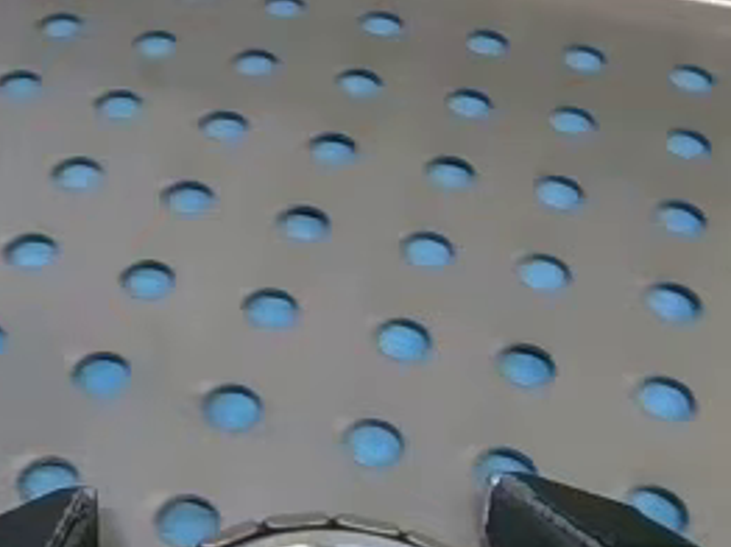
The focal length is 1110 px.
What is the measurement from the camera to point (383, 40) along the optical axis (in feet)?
0.594

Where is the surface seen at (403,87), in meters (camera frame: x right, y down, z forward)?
(0.005, -0.028, 0.174)

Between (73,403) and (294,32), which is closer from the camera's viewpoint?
(73,403)

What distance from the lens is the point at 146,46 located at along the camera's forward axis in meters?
0.174

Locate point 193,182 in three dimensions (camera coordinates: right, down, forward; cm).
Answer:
(-2.4, -1.3, 15.1)

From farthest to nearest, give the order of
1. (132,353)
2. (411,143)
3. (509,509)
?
(411,143)
(132,353)
(509,509)

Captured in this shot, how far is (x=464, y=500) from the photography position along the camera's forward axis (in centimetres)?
12.2

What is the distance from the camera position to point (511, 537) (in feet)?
0.329

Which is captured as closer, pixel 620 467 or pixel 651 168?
pixel 620 467

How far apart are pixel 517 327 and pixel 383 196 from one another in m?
0.027

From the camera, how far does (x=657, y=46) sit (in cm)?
19.0

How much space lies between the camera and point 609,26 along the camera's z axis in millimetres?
192

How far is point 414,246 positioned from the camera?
0.490 feet

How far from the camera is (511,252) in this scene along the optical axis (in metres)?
0.151

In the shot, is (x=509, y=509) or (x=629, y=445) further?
(x=629, y=445)

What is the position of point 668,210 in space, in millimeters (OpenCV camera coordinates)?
(41, -8, 162)

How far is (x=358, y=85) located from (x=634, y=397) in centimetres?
6.6

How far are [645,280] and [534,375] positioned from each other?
24mm

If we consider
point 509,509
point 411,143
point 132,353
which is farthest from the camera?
point 411,143

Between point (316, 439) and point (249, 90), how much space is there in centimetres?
6.5

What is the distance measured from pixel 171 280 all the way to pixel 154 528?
0.120 ft

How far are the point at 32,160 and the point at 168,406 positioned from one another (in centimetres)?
4.7

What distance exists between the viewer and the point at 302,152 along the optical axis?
0.523ft
